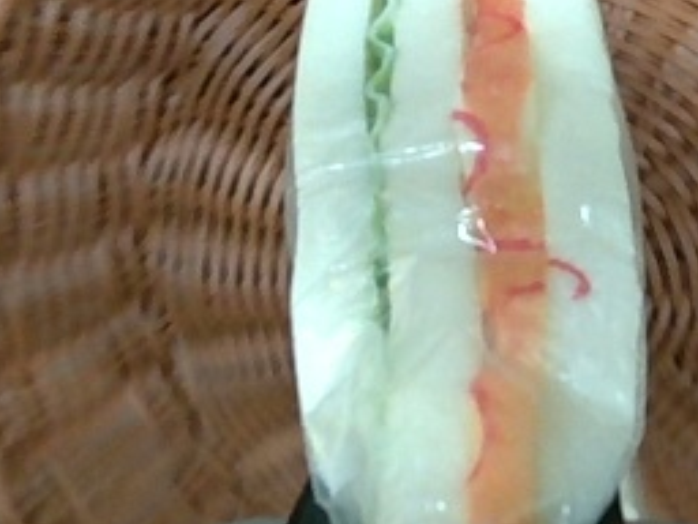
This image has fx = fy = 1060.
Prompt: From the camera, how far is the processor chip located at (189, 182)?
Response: There isn't a processor chip in this view.

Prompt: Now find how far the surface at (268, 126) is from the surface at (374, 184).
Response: The Euclidean distance from the surface at (374, 184) to the surface at (268, 126) measures 138 mm.

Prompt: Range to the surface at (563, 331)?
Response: The camera sees the surface at (563, 331) at a depth of 135 mm.

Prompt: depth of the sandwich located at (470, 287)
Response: Along the camera's viewing axis, the sandwich located at (470, 287) is 139 mm out.

